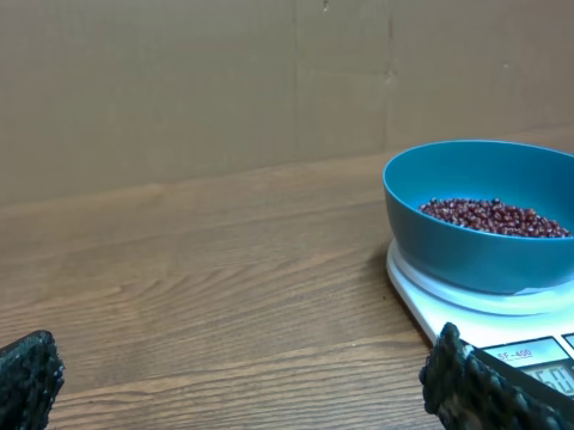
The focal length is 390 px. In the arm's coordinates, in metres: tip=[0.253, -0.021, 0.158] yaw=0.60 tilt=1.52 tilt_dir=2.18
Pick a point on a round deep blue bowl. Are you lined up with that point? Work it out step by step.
Round deep blue bowl: pixel (539, 178)
Going straight down, the gripper lands: below the image
Error right in the image: about 0.252 m
Error up in the image: about 0.249 m
Image right, in the arm's axes = (cos(yaw), sin(yaw)) = (cos(0.60), sin(0.60)) = (0.825, 0.565)
Image up, in the arm's axes = (-sin(yaw), cos(yaw)) = (-0.565, 0.825)
Move = error right * image right + error up * image up = 0.252 * (0.825, 0.565) + 0.249 * (-0.565, 0.825) = (0.067, 0.348) m
Target = tip + move = (0.253, -0.021) + (0.067, 0.348) = (0.320, 0.327) m
Distance to move = sqrt(0.067^2 + 0.348^2) = 0.354 m
Lined up (within 0.02 m)? 0.354 >= 0.02, so no
